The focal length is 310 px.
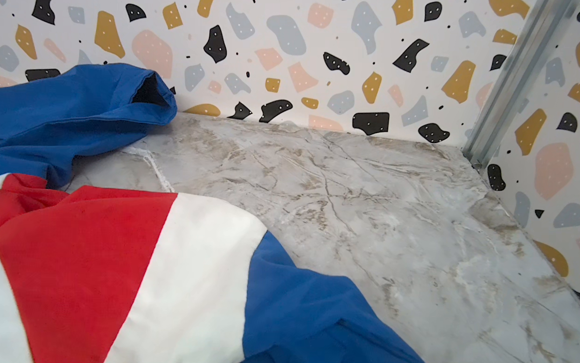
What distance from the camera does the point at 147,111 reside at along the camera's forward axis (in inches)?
14.40

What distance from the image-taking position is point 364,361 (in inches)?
6.11

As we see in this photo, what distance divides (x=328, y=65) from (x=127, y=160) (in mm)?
292

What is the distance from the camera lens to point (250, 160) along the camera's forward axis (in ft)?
1.228

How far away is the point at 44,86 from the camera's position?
1.180ft

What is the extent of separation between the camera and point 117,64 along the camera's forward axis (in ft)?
1.358

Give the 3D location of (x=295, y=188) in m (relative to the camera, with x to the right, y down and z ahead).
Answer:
(0.005, 0.008, 0.343)

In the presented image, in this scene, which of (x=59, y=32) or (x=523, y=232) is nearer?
(x=523, y=232)

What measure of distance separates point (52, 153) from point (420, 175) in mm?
396

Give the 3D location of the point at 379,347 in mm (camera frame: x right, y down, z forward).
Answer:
(46, 81, 160)

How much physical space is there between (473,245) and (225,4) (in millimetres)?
394

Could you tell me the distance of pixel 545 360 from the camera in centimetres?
22.3

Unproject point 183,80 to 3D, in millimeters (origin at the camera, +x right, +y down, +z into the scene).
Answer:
(-159, -138, 470)

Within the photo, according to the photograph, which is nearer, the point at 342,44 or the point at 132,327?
the point at 132,327

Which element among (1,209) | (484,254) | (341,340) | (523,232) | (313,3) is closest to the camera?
(341,340)

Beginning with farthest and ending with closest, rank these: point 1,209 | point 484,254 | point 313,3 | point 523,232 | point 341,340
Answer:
point 313,3 > point 523,232 > point 484,254 > point 1,209 > point 341,340

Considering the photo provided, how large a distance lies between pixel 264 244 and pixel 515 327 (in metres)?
0.200

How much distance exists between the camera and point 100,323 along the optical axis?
166 mm

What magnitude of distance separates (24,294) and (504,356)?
30.9 centimetres

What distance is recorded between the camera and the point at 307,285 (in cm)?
17.8

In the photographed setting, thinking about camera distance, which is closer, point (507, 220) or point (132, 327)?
point (132, 327)

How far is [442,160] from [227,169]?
288 mm

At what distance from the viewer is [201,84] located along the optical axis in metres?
0.473
